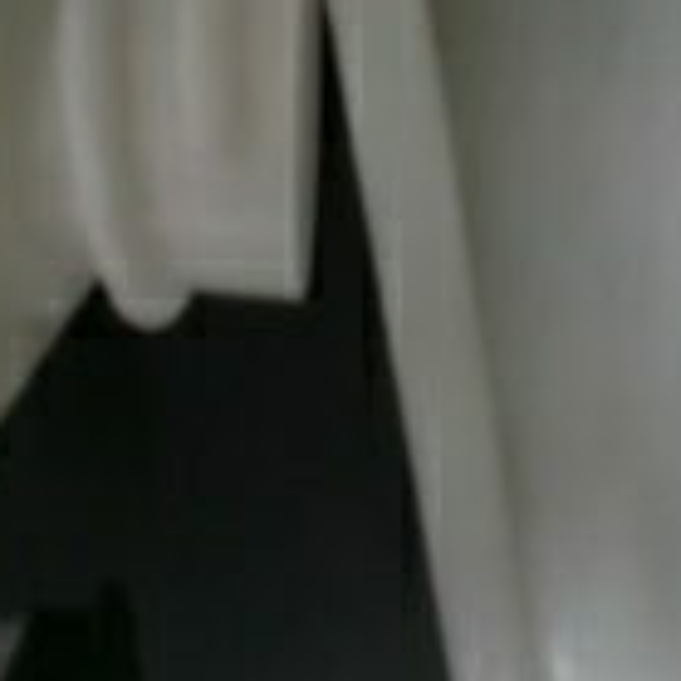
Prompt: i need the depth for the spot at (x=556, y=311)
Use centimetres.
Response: 8.7

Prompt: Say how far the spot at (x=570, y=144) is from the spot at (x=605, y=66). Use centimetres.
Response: 0.6

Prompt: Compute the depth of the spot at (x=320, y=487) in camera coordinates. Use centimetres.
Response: 9.6

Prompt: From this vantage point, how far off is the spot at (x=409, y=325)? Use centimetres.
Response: 5.9

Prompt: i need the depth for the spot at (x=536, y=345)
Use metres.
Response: 0.088

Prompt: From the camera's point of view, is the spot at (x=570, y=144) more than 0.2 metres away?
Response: No.

